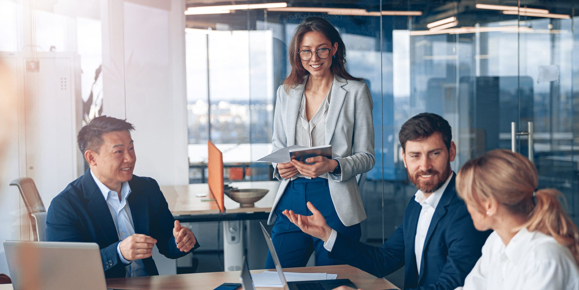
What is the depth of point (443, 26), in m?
3.814
